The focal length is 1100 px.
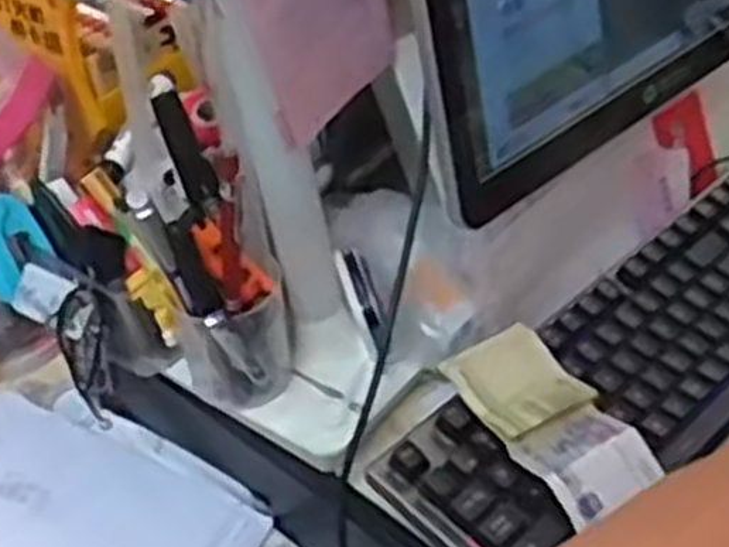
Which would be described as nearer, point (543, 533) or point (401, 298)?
point (543, 533)

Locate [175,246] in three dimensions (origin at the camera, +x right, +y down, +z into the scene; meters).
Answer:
(-0.098, -0.014, 0.567)

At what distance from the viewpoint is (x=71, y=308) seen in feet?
2.10

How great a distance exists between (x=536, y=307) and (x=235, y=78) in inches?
9.12

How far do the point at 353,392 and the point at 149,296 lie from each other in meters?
0.13

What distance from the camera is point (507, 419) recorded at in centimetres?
59.6

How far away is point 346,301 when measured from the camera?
64.7 centimetres

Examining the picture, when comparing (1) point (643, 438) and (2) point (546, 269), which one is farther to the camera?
(2) point (546, 269)

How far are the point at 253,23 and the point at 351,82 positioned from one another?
78mm

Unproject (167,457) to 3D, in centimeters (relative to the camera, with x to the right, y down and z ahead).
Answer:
(-13.4, 12.5, 73.4)

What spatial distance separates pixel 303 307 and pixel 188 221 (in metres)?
0.11

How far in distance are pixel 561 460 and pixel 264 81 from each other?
253 millimetres

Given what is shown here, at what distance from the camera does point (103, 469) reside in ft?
2.38

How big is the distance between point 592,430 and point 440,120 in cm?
18.9

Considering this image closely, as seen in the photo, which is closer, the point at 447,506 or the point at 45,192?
the point at 447,506

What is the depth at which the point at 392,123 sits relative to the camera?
675mm

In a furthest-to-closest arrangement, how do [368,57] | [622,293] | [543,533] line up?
[622,293]
[368,57]
[543,533]

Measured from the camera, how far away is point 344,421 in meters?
0.64

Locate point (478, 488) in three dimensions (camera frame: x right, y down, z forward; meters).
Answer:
(0.060, 0.114, 0.577)

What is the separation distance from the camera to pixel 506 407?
0.61 m

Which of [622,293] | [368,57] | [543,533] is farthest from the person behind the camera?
[622,293]

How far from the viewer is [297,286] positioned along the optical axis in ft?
2.13

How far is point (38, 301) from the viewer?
649 mm
